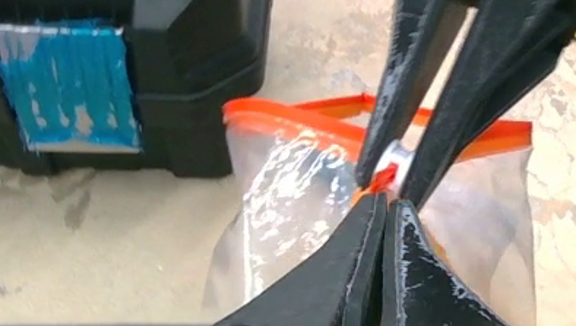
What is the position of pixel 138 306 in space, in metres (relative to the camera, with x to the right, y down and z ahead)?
(-0.089, 0.087, 0.423)

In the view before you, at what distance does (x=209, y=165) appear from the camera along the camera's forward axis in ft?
1.550

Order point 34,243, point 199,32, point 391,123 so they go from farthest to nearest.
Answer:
point 34,243 → point 199,32 → point 391,123

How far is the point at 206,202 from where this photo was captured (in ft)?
1.554

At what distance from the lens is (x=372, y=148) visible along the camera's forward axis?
18.1 centimetres

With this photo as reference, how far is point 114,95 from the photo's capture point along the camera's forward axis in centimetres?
38.8

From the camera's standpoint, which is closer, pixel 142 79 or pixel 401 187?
pixel 401 187

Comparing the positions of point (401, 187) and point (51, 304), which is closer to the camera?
point (401, 187)

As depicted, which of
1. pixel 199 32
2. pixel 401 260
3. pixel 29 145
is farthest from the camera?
pixel 29 145

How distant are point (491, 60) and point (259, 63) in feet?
0.876

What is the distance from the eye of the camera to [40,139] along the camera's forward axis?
1.349ft

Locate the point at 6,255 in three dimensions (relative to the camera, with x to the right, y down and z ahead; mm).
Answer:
(-174, 56, 449)

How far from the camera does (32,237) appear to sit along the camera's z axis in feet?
1.501

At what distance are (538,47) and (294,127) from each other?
0.265 feet

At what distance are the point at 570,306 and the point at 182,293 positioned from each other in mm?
256

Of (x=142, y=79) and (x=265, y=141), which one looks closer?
(x=265, y=141)

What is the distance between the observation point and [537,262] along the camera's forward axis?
434 mm

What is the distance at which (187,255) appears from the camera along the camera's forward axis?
0.446 meters

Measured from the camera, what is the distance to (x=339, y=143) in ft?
0.649

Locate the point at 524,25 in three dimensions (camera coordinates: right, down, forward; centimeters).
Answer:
(6.0, -3.5, 15.2)

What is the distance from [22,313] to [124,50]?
0.172m

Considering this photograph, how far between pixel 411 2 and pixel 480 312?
104mm
